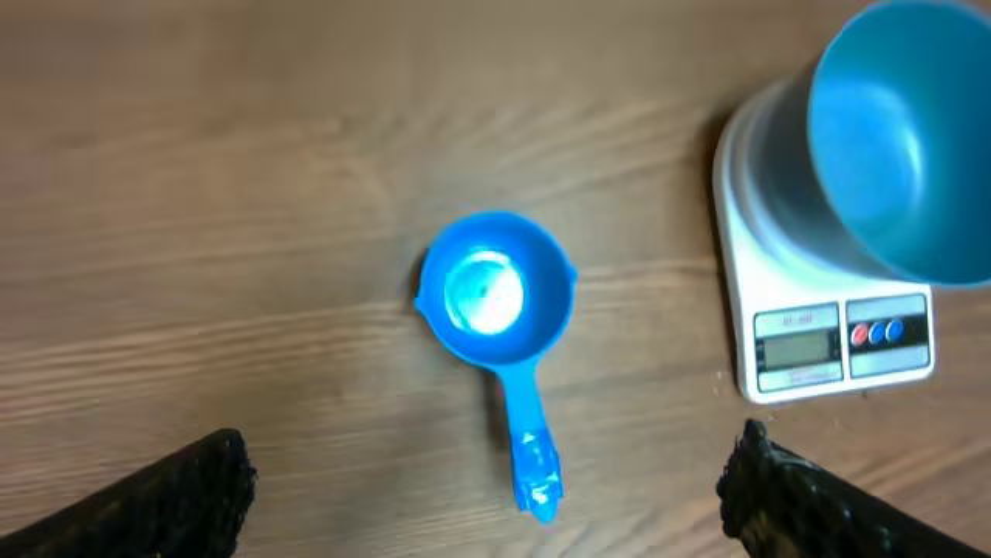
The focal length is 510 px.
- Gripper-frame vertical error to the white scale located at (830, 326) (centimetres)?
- The up/down move of the end effector in its own frame that lines it up with the white scale located at (830, 326) is 11.2 centimetres down.
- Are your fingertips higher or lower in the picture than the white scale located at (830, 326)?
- In the picture, the fingertips appear lower than the white scale located at (830, 326).
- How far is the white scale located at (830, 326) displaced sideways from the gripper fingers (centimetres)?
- The lateral offset of the white scale located at (830, 326) from the gripper fingertips is 23.6 centimetres to the right.
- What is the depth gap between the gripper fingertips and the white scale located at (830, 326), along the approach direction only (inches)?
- For the fingertips to be even with the white scale located at (830, 326), the arm must advance 9.1 inches.
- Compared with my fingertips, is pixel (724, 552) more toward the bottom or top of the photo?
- Pixel (724, 552) is closer to the bottom edge than the fingertips.
